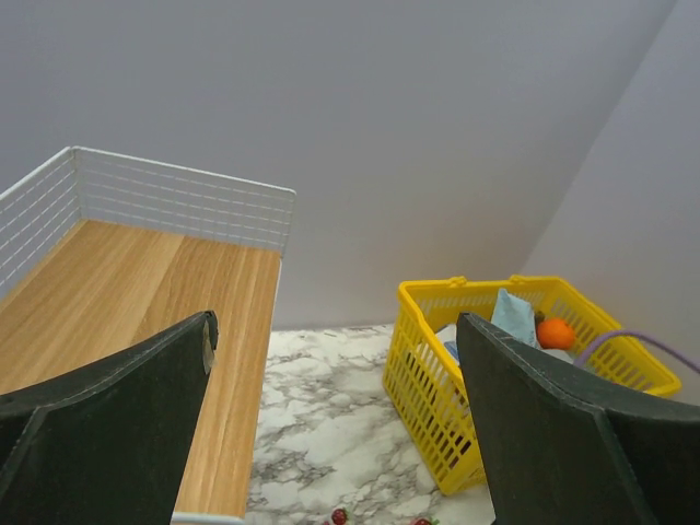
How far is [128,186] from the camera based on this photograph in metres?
0.389

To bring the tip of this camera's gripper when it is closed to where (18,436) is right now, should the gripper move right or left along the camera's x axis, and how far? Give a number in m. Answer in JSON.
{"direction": "left", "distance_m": 0.043}

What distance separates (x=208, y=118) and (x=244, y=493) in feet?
1.838

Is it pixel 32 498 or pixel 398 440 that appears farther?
pixel 398 440

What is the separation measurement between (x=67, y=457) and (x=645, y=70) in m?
1.071

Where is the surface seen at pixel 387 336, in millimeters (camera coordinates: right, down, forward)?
(83, 163, 1021)

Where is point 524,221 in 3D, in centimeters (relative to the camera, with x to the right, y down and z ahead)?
(40.6, -10.9, 101.1)

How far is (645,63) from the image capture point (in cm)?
83.4

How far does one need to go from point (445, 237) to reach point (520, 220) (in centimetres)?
19.6

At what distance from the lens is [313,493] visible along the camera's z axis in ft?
2.185

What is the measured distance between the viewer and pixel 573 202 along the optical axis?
987 millimetres

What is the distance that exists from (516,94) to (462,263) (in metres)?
0.391

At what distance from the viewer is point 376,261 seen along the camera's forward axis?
0.931 meters

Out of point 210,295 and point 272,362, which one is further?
point 272,362

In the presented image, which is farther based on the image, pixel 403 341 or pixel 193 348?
pixel 403 341

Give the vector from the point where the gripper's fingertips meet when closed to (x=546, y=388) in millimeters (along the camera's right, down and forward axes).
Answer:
(43, 4, -68)

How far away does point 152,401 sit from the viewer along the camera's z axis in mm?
104

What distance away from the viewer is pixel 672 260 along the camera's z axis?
797mm

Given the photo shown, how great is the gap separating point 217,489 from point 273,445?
20.31 inches

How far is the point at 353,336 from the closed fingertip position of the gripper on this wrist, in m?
0.851

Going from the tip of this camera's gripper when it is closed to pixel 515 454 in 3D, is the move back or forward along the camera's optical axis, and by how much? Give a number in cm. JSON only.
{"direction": "back", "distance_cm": 5.3}

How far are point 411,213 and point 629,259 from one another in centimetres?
45.6

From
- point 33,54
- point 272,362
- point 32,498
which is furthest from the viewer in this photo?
point 272,362

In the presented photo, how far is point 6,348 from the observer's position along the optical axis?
0.267 m

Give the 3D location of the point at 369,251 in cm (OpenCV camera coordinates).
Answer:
(3.4, -3.5, 90.4)

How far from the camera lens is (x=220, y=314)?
0.343 m

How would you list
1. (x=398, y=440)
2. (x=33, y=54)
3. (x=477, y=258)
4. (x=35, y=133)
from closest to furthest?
(x=33, y=54) → (x=35, y=133) → (x=398, y=440) → (x=477, y=258)
